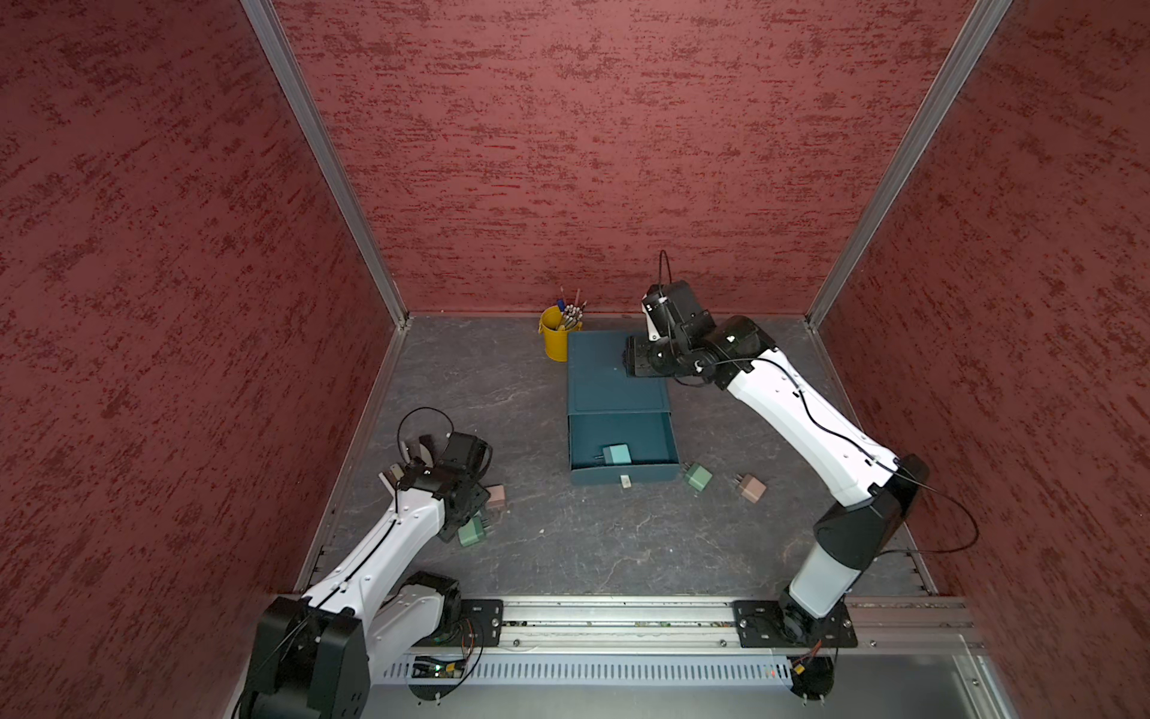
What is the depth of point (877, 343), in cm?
102.2
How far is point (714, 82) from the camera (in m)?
0.802
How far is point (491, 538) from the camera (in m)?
0.847
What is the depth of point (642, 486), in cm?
92.2
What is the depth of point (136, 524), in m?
0.539
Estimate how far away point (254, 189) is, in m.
0.726
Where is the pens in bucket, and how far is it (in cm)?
(573, 314), 100.4 cm
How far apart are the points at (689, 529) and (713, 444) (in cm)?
20.7
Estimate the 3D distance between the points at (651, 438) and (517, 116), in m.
0.675
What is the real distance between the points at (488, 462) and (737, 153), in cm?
79.2
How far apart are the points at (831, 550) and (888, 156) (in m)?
0.850
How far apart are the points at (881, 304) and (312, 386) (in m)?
1.256
